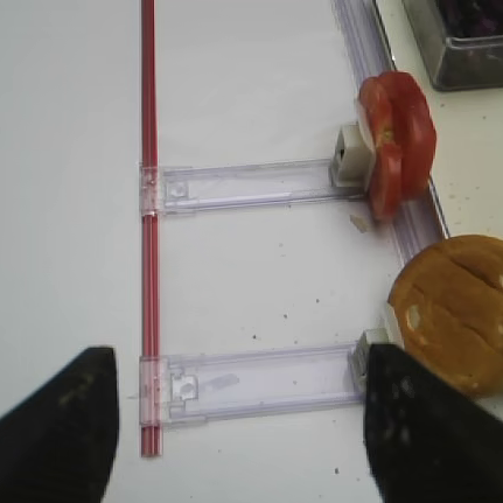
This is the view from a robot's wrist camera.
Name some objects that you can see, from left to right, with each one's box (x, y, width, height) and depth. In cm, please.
- red strip: [141, 0, 21, 457]; 31.4 cm
- red tomato slice: [358, 77, 36, 70]; 35.6 cm
- red tomato slice: [369, 142, 34, 80]; 33.1 cm
- red tomato slice: [377, 71, 59, 129]; 33.1 cm

